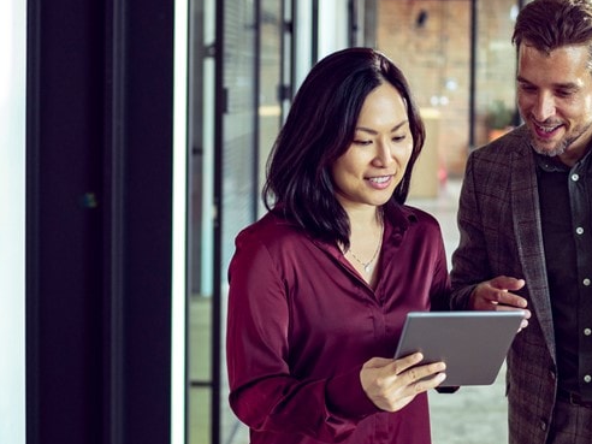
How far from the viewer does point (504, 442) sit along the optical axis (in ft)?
18.2

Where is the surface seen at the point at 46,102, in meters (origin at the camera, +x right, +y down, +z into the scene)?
(-0.61, -0.29, 3.21)

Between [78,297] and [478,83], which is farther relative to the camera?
[478,83]

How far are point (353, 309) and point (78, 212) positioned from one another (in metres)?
1.45

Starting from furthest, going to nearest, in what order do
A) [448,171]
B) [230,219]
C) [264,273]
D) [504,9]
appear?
[448,171] > [504,9] > [230,219] > [264,273]

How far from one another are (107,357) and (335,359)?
4.82ft

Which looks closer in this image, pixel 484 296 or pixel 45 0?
pixel 484 296

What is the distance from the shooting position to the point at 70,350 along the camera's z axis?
10.7 feet

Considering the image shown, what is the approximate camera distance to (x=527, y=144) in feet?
7.47

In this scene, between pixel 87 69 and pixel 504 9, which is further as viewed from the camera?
pixel 504 9

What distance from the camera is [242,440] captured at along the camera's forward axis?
5.76m

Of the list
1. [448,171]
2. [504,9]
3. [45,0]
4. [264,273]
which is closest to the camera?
[264,273]

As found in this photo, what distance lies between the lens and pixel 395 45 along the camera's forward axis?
1078 cm

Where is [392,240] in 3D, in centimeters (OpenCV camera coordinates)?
(15, 3, 202)

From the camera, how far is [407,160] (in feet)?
6.51

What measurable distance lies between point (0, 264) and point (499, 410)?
4.02 metres

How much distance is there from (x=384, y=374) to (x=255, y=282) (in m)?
0.24

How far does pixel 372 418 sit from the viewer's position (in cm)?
192

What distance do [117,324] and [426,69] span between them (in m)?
7.92

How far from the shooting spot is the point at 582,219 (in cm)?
223

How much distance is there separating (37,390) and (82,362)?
0.13 metres

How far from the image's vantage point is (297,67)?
26.8 ft

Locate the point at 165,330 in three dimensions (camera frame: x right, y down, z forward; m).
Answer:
(-0.34, 0.28, 3.38)
